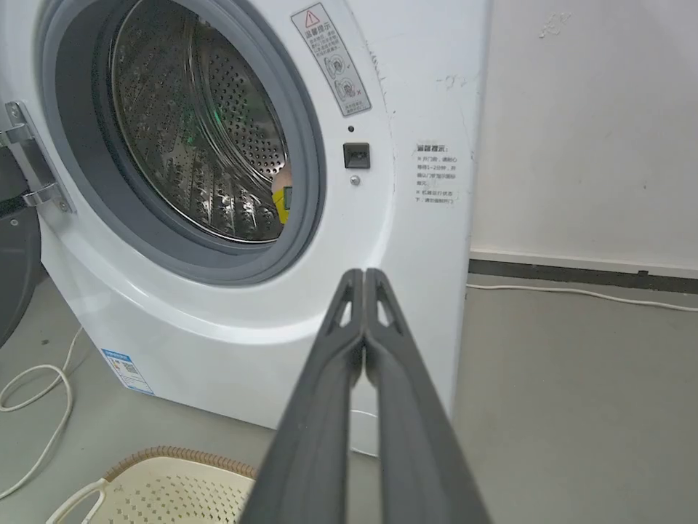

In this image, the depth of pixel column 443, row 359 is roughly 371 mm.
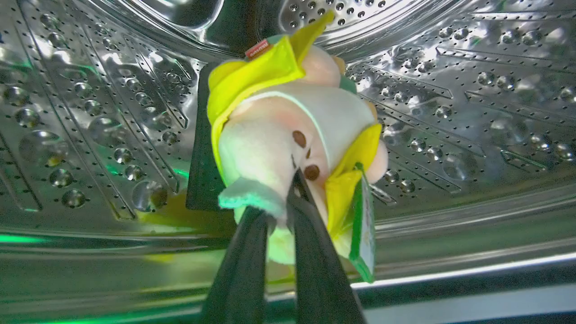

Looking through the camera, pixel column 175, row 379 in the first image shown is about 603 mm away.
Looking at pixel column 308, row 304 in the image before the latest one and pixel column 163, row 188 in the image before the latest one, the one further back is pixel column 163, row 188 in the image before the latest one.
